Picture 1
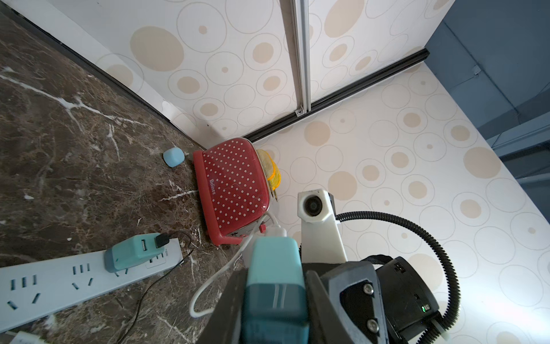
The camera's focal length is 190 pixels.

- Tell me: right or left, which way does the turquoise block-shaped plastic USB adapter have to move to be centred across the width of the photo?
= right
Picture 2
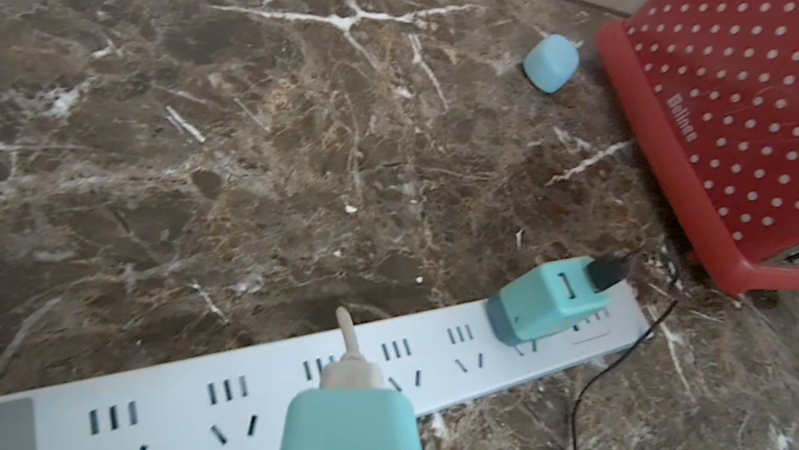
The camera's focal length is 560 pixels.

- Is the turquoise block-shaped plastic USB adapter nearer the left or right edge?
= right
